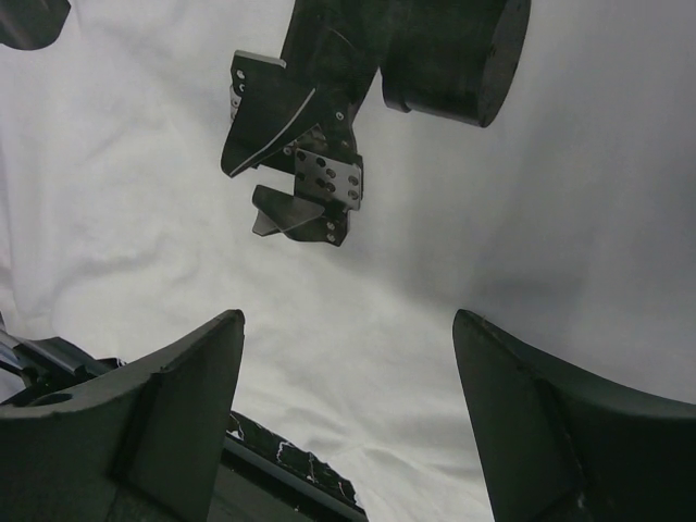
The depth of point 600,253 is 0.122 m.
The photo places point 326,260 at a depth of 0.181 m.
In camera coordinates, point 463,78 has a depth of 0.122 m.
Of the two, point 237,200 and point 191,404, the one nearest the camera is point 191,404.
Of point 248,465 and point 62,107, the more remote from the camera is point 248,465.
